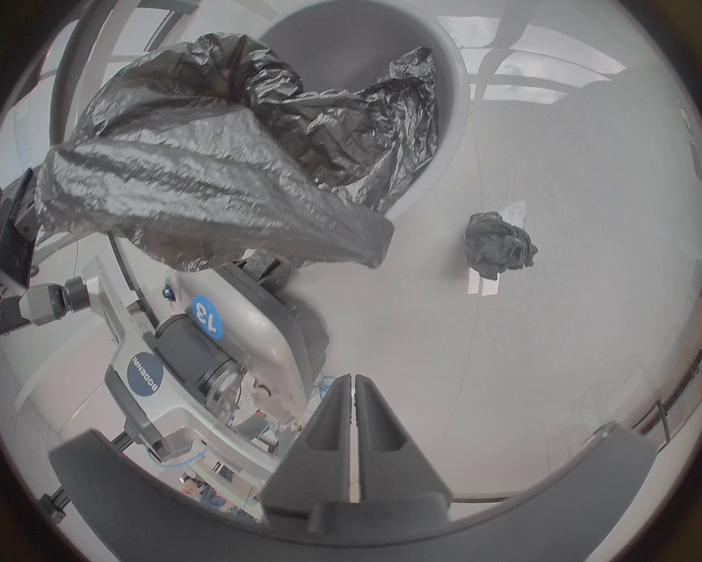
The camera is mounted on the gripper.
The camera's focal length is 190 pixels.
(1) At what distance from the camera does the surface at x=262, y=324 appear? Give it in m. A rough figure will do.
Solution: 0.31m
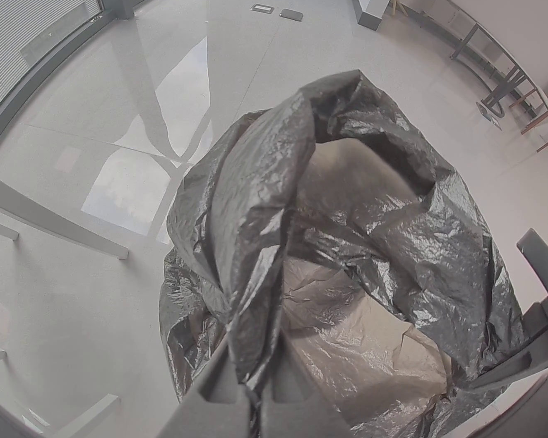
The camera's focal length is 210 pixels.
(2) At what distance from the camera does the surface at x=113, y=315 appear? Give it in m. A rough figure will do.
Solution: 0.36m
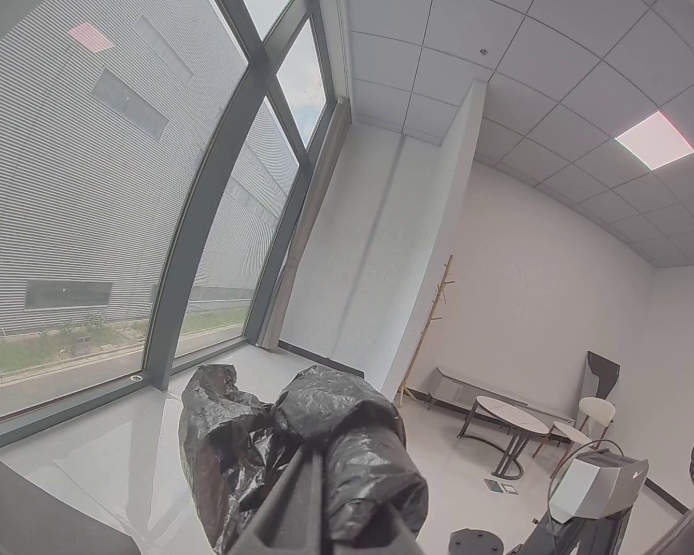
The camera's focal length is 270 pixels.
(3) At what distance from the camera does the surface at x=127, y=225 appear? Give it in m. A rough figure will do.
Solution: 0.98m
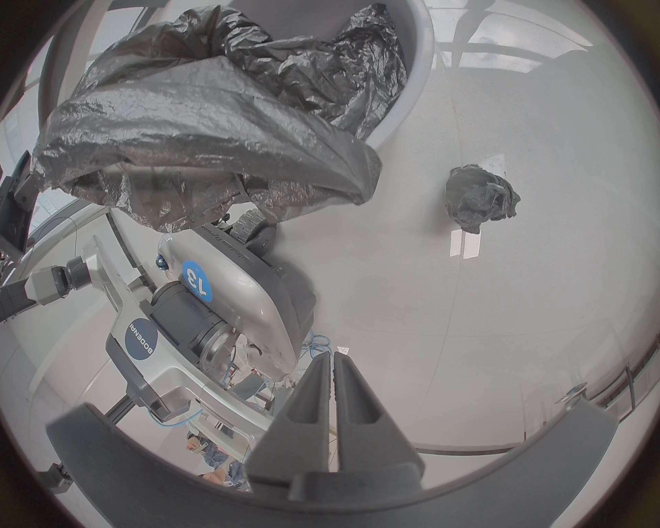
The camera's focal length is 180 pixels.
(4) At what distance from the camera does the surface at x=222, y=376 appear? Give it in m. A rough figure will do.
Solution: 0.43m
